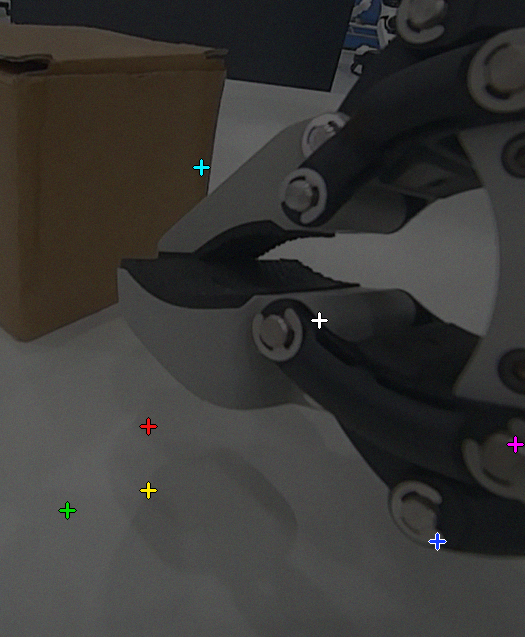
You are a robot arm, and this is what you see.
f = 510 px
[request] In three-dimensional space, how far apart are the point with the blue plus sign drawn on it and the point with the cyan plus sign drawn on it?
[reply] Going straight from the point with the blue plus sign drawn on it to the point with the cyan plus sign drawn on it covers 137 mm.
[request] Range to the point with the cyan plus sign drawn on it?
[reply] Along the camera's viewing axis, the point with the cyan plus sign drawn on it is 176 mm out.
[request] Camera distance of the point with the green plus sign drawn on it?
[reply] The point with the green plus sign drawn on it is at a depth of 113 mm.
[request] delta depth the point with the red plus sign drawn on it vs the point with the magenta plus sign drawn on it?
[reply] With the point with the magenta plus sign drawn on it set to zero depth, the point with the red plus sign drawn on it sits at 73 mm.
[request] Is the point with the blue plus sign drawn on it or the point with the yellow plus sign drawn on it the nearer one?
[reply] Of the point with the blue plus sign drawn on it and the point with the yellow plus sign drawn on it, the one in front from the camera's view is the point with the blue plus sign drawn on it.
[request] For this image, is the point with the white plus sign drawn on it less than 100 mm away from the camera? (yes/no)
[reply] yes
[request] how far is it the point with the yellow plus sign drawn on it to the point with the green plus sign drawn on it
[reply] Measured in 3D, the distance from the point with the yellow plus sign drawn on it to the point with the green plus sign drawn on it is 19 mm.
